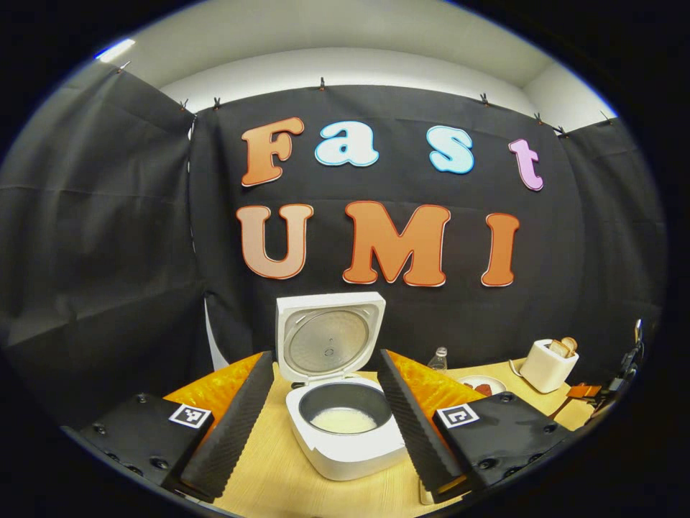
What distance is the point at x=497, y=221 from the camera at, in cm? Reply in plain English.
Looking through the camera, the point at x=497, y=221 is about 71.5 centimetres away.
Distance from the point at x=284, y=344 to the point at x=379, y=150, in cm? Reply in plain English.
The distance separating the point at x=379, y=150 and the point at x=284, y=344 is roughly 75.7 centimetres.
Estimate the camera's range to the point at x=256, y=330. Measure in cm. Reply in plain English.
The camera depth at the point at x=256, y=330 is 94.5 centimetres.
